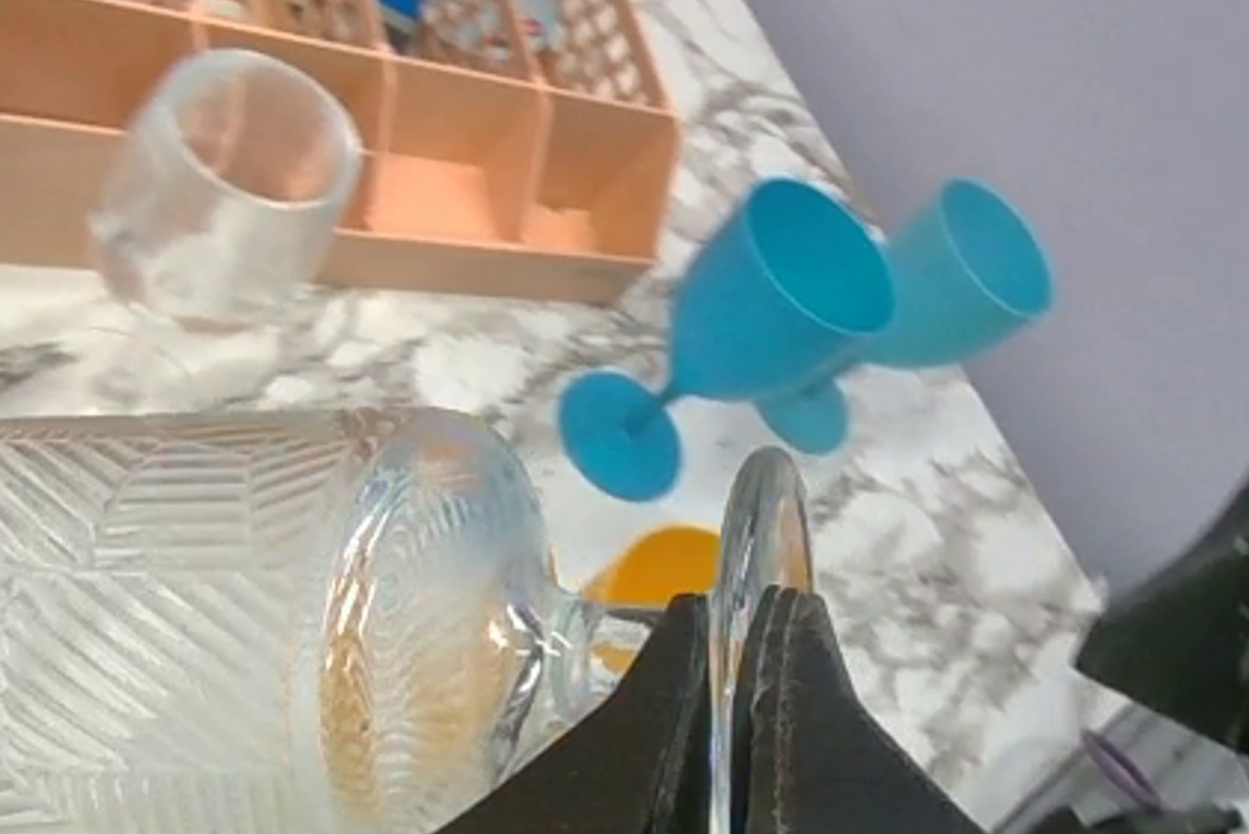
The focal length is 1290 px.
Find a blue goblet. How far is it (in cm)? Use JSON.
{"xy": [787, 322], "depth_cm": 53.8}
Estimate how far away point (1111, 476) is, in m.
0.903
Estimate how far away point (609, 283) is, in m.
0.683
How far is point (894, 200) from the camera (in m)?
0.956
